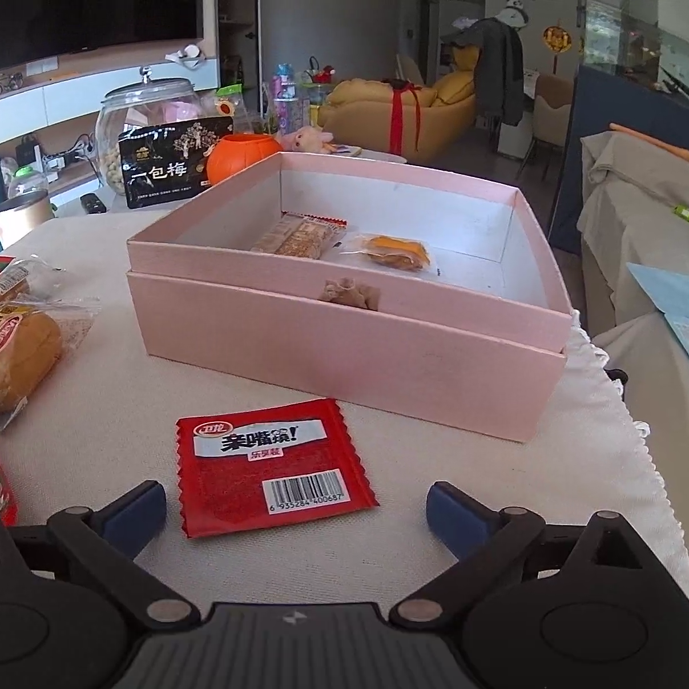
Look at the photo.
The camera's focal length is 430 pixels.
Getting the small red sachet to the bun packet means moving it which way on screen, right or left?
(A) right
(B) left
B
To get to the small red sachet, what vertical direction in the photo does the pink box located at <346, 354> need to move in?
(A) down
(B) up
A
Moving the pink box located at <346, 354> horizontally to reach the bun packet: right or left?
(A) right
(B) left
B
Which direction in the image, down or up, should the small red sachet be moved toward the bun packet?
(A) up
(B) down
A
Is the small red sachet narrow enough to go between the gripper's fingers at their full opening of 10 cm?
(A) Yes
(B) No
A
